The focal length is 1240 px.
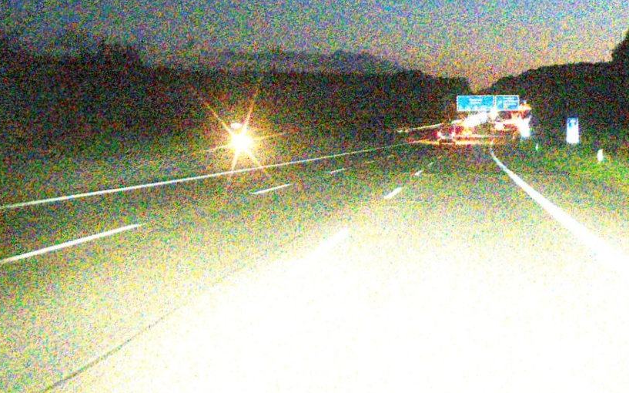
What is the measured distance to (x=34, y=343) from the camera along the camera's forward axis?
31.8ft

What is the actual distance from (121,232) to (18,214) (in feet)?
15.3

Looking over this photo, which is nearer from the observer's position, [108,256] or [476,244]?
[108,256]

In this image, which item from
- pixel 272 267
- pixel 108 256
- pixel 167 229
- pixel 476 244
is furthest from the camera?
pixel 167 229

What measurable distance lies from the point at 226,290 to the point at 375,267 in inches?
114

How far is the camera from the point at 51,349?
9.28 metres

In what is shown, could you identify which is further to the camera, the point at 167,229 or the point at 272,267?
the point at 167,229

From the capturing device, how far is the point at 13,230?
20650 millimetres

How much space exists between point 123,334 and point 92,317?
3.65 ft

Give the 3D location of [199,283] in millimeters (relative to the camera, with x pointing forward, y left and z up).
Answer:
(13530, 1208, -870)

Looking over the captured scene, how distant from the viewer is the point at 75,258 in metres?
16.1

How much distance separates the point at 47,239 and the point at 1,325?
8.54m

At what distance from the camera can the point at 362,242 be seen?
61.4ft

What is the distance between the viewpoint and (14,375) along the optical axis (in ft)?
27.4

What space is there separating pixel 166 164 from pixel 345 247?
88.3 feet

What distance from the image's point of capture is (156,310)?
1138 centimetres

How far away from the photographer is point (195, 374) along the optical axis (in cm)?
831

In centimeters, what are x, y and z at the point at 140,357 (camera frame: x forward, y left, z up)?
(901, 120, -107)

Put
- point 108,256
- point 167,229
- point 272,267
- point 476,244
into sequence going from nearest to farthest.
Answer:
point 272,267 < point 108,256 < point 476,244 < point 167,229

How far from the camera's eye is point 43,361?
29.0 ft

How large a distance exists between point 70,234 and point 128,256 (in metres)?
3.86

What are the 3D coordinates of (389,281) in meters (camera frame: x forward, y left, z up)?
(13.74, -0.82, -0.89)
